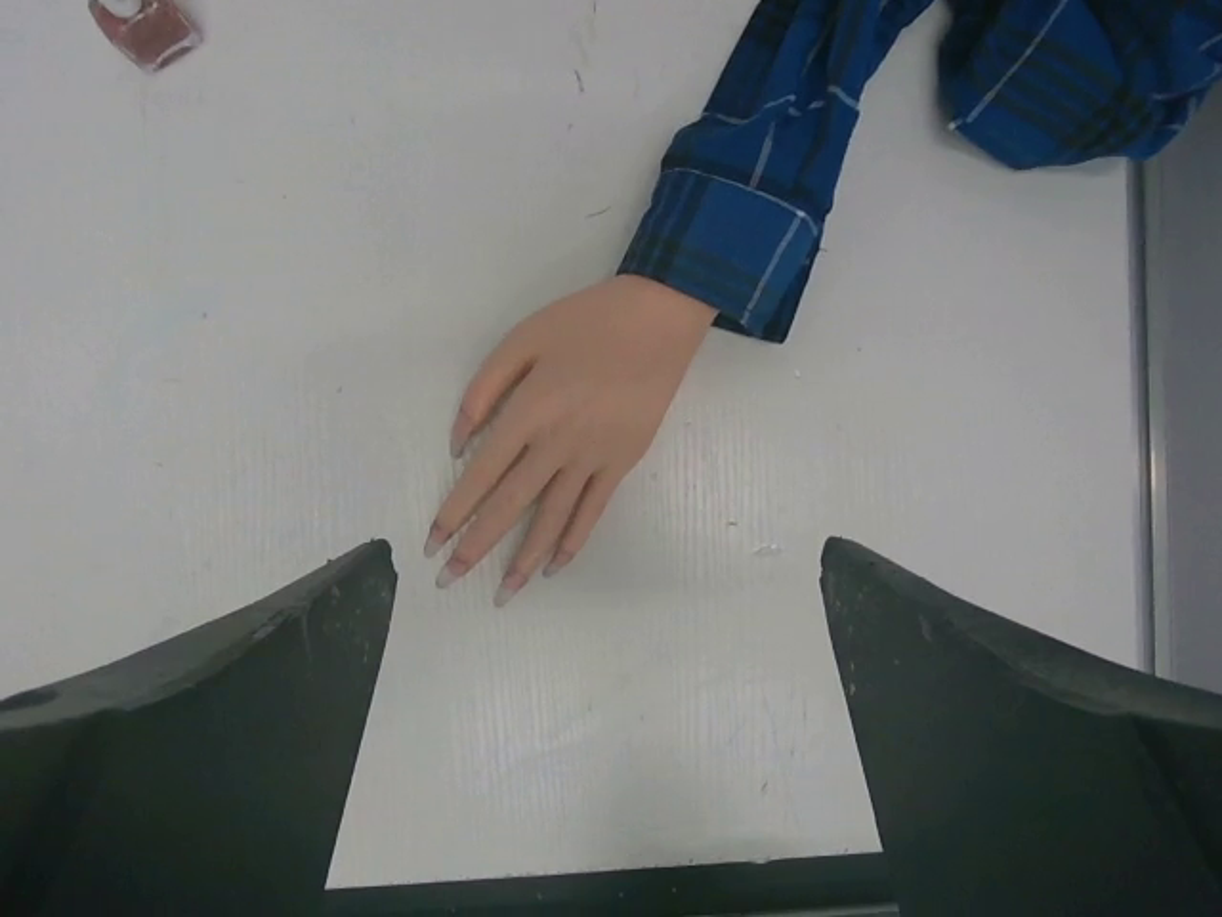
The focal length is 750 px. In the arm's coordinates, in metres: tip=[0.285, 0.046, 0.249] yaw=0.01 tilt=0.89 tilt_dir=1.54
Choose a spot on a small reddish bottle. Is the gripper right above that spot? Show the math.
Small reddish bottle: pixel (149, 29)
Where the gripper would land: (590, 506)
Offset right in the image ≈ -0.208 m
Offset up in the image ≈ 0.227 m
Image right, in the arm's axes = (cos(yaw), sin(yaw)) = (cos(0.01), sin(0.01)) = (1.000, 0.010)
Image up, in the arm's axes = (-sin(yaw), cos(yaw)) = (-0.010, 1.000)
Move = offset right × image right + offset up × image up = -0.208 × (1.000, 0.010) + 0.227 × (-0.010, 1.000) = (-0.210, 0.225) m
Target = tip + move = (0.285, 0.046) + (-0.210, 0.225) = (0.075, 0.271) m
Distance to move = √((-0.210)² + 0.225²) = 0.308 m
Lined up (within 0.02 m)? 0.308 ≥ 0.02, so no
